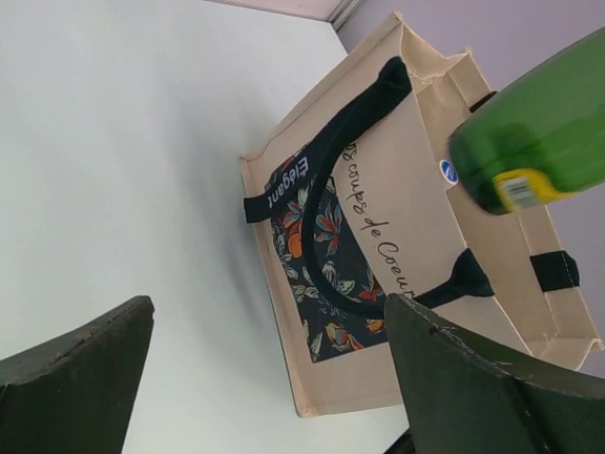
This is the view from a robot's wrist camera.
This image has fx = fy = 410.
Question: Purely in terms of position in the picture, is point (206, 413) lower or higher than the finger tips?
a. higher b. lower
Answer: b

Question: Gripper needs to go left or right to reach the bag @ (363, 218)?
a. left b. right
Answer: b

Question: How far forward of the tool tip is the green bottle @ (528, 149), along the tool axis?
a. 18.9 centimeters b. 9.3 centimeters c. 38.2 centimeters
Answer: b

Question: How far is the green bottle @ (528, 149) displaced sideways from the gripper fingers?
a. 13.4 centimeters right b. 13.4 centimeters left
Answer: a

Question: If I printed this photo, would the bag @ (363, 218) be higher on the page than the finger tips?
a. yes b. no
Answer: a

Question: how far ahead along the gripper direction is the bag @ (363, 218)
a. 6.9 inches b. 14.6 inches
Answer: a

